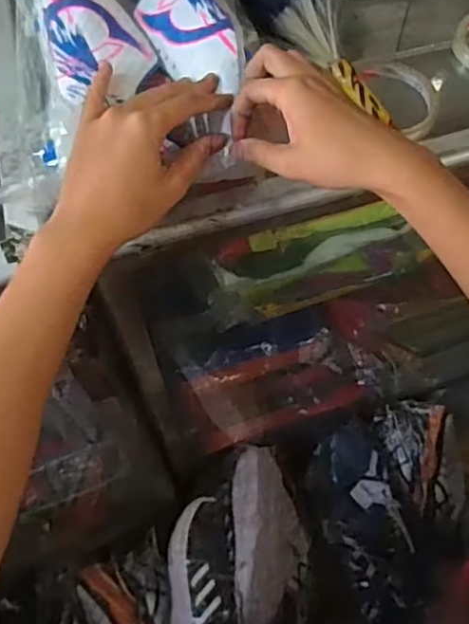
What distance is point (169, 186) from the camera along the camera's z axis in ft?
1.295

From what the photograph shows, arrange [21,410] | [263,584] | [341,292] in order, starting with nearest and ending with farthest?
[21,410] < [341,292] < [263,584]

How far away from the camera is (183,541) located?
110.5 centimetres

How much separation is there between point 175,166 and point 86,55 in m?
0.123

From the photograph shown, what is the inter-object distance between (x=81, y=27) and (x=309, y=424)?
3.140ft

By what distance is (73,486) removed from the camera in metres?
1.232

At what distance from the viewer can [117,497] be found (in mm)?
1415

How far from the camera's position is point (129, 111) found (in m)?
0.378

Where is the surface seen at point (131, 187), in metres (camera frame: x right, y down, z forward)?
(-0.063, -0.078, 0.376)

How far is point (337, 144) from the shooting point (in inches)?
14.44

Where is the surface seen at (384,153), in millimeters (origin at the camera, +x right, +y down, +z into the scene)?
(92, -98, 360)

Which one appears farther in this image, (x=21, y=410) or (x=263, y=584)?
(x=263, y=584)

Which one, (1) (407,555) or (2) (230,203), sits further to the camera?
(1) (407,555)

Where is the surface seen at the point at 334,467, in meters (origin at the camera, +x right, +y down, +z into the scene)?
(0.192, 0.278, 1.222)

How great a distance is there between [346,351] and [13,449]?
99.4 centimetres

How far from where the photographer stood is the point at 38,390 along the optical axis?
0.357m

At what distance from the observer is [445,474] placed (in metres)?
1.231

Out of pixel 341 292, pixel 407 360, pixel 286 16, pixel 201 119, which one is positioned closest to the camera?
pixel 201 119

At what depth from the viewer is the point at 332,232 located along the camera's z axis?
60.1 cm

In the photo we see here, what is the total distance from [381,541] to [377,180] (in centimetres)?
93.5

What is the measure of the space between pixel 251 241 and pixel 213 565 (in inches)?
27.12

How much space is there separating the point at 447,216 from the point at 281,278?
0.283m

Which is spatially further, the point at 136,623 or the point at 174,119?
the point at 136,623
